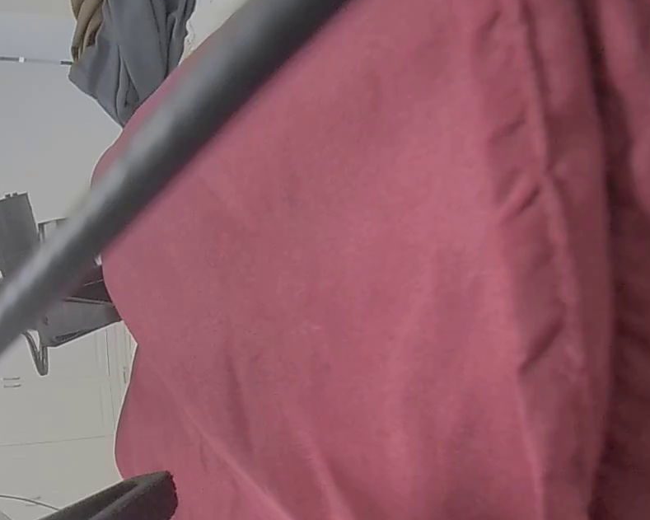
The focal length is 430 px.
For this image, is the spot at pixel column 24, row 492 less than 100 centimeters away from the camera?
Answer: No.
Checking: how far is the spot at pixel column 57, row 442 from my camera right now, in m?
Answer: Estimated at 2.352 meters.
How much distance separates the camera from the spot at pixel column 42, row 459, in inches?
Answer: The spot at pixel column 42, row 459 sits about 90.5 inches away.
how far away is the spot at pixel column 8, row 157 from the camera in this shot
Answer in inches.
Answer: Estimated at 105.4 inches.
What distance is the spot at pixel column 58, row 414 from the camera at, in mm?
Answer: Approximately 2362 millimeters.
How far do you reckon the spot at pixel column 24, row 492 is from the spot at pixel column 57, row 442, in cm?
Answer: Somewhere around 41.8 centimeters.
